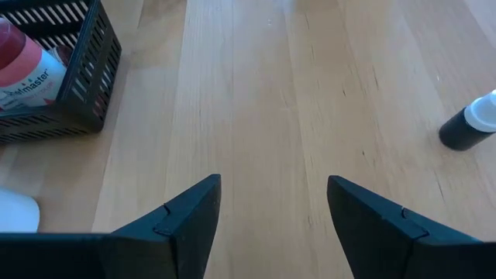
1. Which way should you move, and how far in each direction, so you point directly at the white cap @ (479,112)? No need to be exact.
Right 11 cm, up 3 cm
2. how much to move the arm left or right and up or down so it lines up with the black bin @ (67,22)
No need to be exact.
Left 16 cm, up 8 cm
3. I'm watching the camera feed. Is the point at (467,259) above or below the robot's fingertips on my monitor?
Below
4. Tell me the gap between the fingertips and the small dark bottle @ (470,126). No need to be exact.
11 cm
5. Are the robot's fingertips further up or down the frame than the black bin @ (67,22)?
Down
